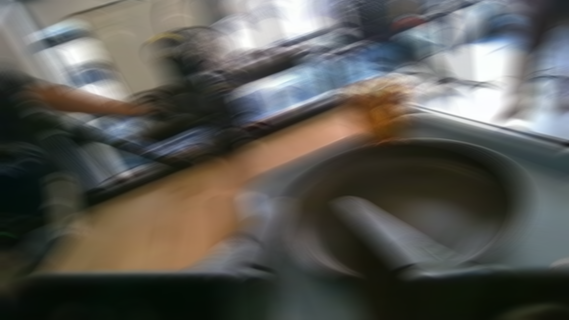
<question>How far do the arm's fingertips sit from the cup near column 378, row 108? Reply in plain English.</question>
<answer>Distance is 38.2 centimetres.</answer>
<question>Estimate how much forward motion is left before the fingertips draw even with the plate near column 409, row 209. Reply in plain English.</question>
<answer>19.7 centimetres forward.</answer>
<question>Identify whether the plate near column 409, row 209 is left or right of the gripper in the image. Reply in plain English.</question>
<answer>Looks like right.</answer>
